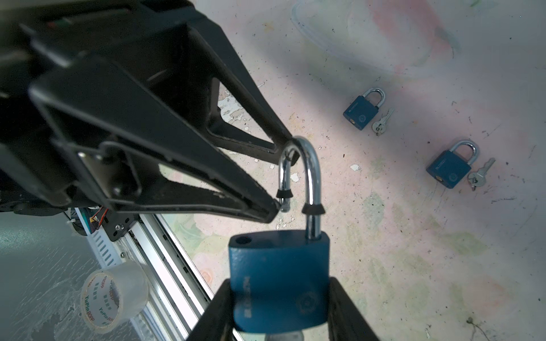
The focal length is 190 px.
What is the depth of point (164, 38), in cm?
8.1
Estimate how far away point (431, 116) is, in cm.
28.4
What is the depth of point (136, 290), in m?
0.331
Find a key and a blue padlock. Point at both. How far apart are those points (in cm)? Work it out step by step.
Key: pixel (476, 176), depth ≈ 26.3 cm
Blue padlock: pixel (361, 111), depth ≈ 29.3 cm
Difference in the image plane ≈ 17.1 cm
Depth difference = 29.3 - 26.3 = 3.0 cm
Straight-line distance = sqrt(difference in the image plane^2 + depth difference^2) = sqrt(17.1^2 + 3.0^2) = 17.4 cm
